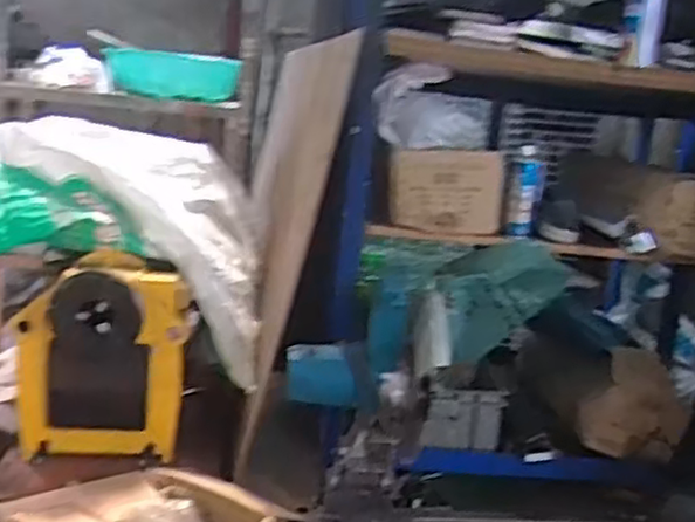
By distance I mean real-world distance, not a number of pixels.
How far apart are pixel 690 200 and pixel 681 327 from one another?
0.750m

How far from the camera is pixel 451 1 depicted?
151.1 centimetres

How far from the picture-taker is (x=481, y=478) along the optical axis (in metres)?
1.741

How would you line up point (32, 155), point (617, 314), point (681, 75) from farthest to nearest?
point (617, 314), point (32, 155), point (681, 75)

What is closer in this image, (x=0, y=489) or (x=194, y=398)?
(x=0, y=489)

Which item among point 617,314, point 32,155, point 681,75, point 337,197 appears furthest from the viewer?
point 617,314

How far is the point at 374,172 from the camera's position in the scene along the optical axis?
1.618 m

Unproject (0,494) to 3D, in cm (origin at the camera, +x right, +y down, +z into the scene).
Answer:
(-66.1, 44.6, 159.8)

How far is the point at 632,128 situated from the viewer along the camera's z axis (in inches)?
97.55

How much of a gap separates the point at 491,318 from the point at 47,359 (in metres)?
0.895

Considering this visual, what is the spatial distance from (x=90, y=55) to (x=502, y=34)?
1.216 m

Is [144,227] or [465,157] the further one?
[144,227]

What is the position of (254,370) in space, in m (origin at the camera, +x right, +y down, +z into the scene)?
(-0.193, 0.228, 1.735)

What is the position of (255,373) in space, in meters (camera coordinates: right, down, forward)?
(-0.191, 0.236, 1.736)

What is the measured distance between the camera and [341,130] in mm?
1565

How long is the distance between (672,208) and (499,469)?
0.649 m

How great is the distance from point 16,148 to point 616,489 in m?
1.520

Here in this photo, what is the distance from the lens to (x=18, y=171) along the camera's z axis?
1761mm

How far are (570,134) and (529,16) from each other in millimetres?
1069

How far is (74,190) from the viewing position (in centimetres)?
184.9

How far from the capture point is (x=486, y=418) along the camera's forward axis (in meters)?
1.768

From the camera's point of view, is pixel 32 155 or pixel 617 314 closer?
pixel 32 155

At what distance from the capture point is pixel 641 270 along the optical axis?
215.9 cm
